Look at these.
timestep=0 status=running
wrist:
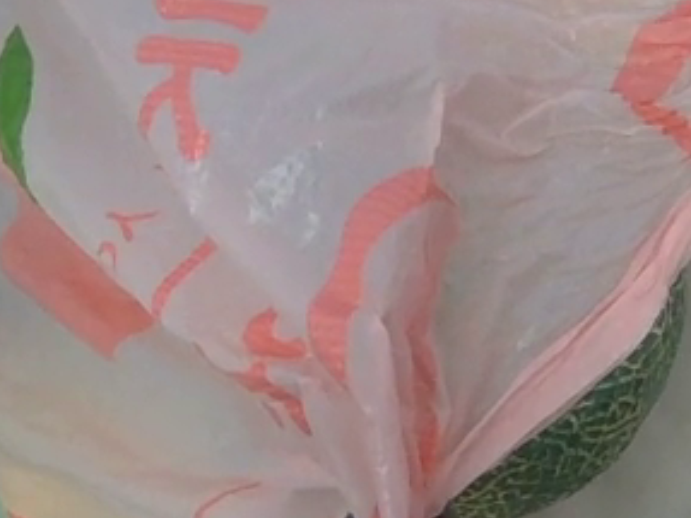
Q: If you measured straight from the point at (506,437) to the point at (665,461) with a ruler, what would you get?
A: ~22.3 cm
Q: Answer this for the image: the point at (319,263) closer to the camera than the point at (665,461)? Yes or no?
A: Yes.
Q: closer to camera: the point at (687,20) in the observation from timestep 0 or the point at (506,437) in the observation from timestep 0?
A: The closer one is the point at (506,437) in the observation from timestep 0.
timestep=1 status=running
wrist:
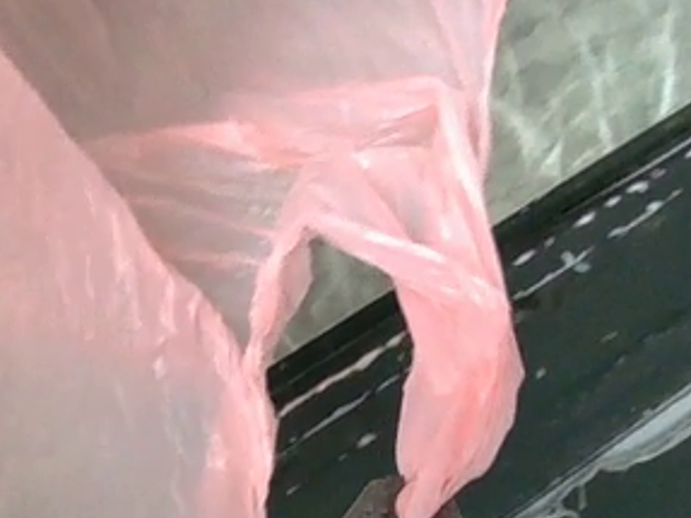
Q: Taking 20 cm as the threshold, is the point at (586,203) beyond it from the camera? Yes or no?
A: Yes.
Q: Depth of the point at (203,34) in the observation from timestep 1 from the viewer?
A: 28.6 cm.
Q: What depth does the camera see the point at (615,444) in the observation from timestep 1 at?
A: Close to 29.3 cm.
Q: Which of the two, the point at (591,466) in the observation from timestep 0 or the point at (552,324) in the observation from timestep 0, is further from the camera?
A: That's the point at (591,466) in the observation from timestep 0.
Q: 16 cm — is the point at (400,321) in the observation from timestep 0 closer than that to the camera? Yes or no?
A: Yes.
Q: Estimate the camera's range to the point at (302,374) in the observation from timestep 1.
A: That's 28.0 cm.
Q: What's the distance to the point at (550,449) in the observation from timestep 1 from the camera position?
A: Approximately 28.9 cm.
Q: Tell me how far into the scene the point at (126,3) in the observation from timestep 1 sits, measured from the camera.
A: Around 28.3 cm.
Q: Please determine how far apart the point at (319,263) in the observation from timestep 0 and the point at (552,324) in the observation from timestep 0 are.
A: Estimated: 3.1 cm.
